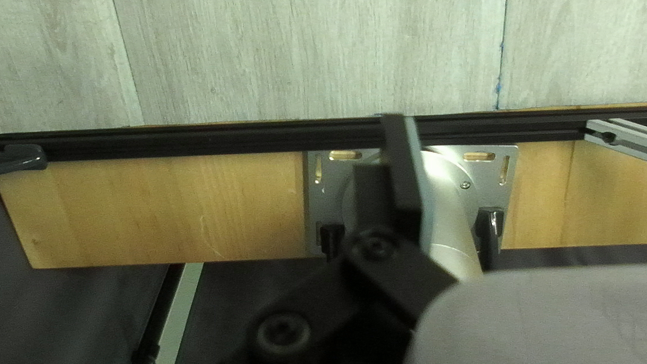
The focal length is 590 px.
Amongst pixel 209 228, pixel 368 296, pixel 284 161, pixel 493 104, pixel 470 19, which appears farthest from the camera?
pixel 209 228

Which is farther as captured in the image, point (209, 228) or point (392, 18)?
point (209, 228)

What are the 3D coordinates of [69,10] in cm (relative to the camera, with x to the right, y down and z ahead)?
(-20.1, -13.6, 46.3)

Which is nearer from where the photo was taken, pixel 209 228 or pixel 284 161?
pixel 284 161

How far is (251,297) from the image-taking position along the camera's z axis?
0.860 meters

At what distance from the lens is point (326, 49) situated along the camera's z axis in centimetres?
47.4

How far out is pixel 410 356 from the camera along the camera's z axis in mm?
79

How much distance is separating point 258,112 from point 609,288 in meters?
0.446

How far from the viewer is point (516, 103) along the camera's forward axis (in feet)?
1.621

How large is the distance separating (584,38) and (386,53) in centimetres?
15.9

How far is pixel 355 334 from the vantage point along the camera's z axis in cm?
10.5

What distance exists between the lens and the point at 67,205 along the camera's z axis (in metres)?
0.575

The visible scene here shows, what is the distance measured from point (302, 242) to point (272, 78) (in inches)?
6.99

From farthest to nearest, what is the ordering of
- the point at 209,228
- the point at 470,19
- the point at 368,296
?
the point at 209,228, the point at 470,19, the point at 368,296

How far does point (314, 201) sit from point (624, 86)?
28.8 centimetres

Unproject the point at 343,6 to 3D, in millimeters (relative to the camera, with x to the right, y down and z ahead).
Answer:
(15, -138, 453)

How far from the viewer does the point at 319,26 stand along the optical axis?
0.463m

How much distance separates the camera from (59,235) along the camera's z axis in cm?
59.7

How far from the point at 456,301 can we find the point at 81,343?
2.205 feet

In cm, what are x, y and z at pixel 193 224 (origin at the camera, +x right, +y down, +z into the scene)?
(-12.7, 4.1, 58.3)

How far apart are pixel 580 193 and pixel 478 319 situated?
0.514 meters

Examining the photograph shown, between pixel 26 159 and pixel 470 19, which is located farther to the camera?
pixel 26 159

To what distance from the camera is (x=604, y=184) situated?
0.536 m
